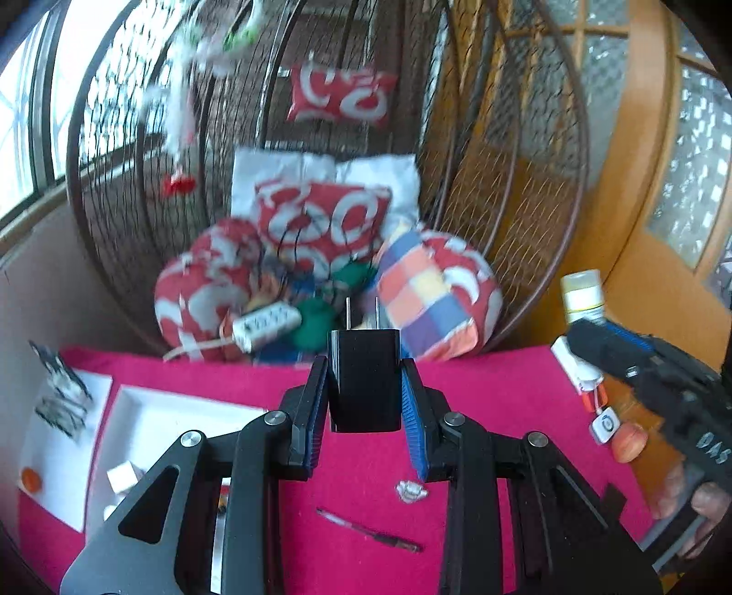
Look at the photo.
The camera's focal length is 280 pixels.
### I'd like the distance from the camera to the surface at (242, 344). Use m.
0.438 meters

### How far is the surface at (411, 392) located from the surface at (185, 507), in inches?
3.1 inches

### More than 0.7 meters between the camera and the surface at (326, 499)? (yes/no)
no

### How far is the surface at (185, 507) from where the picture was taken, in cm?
4.0 centimeters

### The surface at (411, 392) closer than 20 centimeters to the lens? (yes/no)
yes

